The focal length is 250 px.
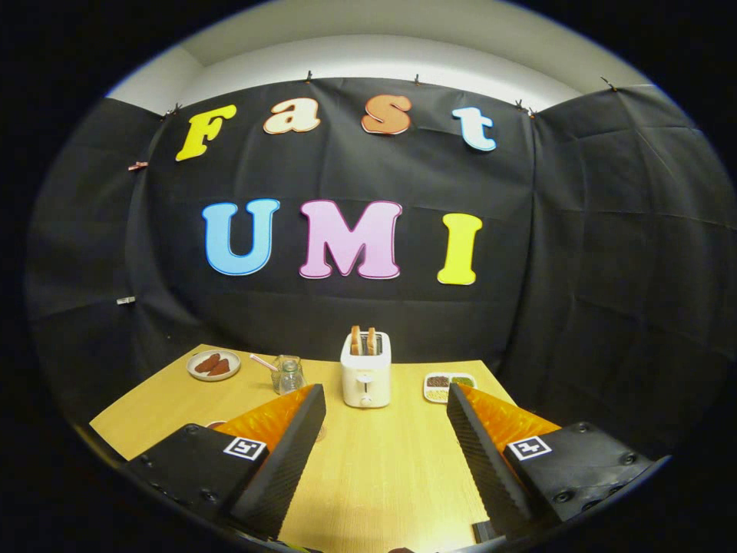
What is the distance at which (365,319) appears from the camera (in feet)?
2.923

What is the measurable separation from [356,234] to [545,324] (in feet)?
2.742

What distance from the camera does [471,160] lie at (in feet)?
2.708

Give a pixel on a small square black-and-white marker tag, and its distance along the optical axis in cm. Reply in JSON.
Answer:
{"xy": [244, 448], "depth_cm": 6.0}

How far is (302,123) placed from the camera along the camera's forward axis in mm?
799

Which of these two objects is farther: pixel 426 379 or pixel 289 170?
pixel 289 170

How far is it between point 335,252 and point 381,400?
0.560 m

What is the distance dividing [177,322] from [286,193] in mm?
831

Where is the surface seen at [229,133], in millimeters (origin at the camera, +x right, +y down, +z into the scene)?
(-615, -713, 791)

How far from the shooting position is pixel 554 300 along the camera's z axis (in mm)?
779

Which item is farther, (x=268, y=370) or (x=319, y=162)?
(x=319, y=162)

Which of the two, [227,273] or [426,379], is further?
[227,273]

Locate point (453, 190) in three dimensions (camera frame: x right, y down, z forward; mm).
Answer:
(306, -366, 843)

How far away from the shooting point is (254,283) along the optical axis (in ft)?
2.852

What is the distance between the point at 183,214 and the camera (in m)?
0.826

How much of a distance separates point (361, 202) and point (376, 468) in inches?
34.34

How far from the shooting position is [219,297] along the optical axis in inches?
34.55

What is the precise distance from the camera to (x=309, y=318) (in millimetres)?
888
